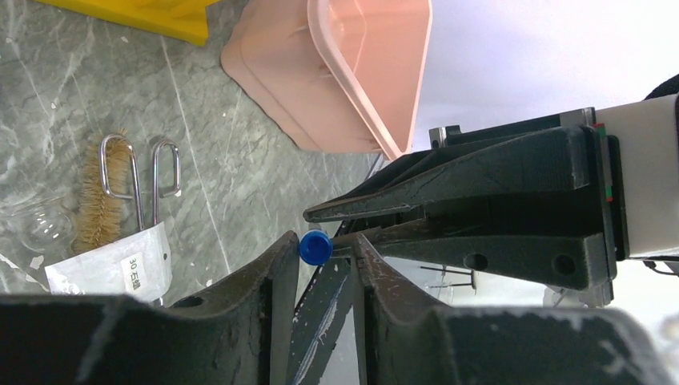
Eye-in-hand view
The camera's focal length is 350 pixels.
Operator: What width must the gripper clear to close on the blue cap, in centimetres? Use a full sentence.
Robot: In reality, the blue cap is 1.4 cm wide.
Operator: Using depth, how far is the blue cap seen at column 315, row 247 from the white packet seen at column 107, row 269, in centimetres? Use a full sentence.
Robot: A straight line from the blue cap to the white packet would be 18.5 cm long.
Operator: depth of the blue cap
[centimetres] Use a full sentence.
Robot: From where the picture was taken, the blue cap is about 13.7 cm away.
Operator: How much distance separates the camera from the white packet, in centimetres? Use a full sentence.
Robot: The white packet lies at roughly 23.9 cm from the camera.
